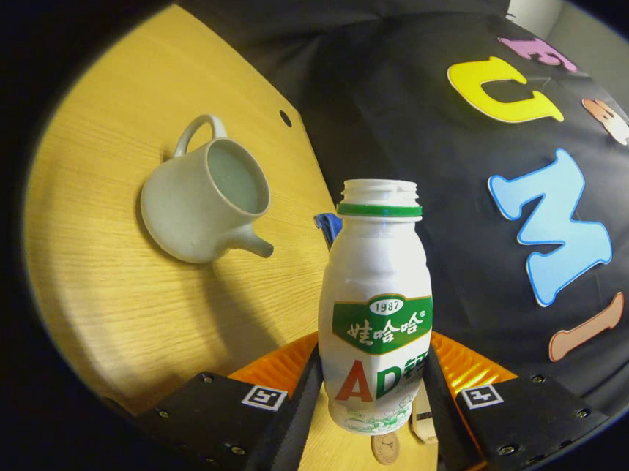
Measured in 3D, the distance from the spot at pixel [528, 150] to the spot at pixel [507, 75] is 28cm.
Relative to the camera, the spot at pixel [452, 82] sits at a depth of 38cm.
Measured from the camera, the spot at pixel [447, 245] is 41cm away.
